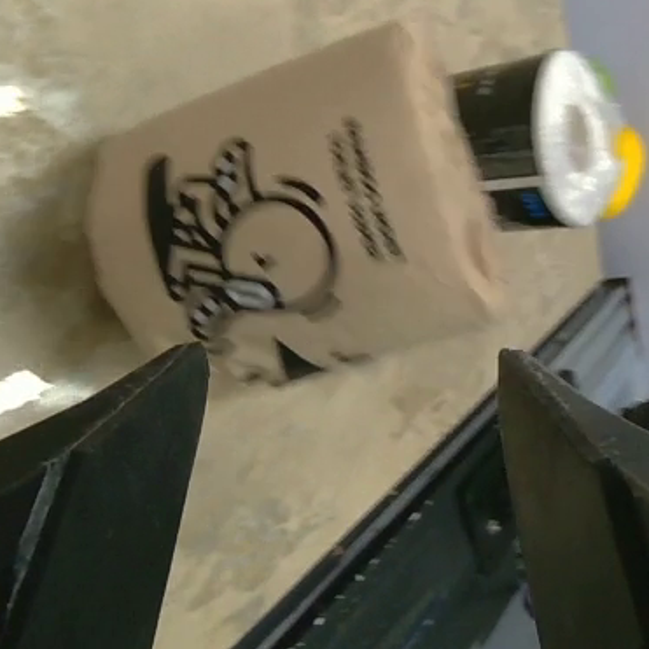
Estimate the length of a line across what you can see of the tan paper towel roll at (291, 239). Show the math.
Actual size: about 9.2 cm
Endpoints: (243, 82), (331, 366)
Apparent size = sqrt((331 - 243)^2 + (366 - 82)^2) = 297 px
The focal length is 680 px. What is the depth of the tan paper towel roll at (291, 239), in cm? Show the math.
Depth = focal length * actual size / apparent size = 680 * 9.2 / 297 = 21.1 cm
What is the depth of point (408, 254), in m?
0.18
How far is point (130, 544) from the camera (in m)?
0.10
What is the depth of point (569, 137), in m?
0.38
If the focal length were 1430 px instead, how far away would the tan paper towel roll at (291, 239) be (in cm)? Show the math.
Depth = focal length * actual size / apparent size = 1430 * 9.2 / 297 = 44.3 cm
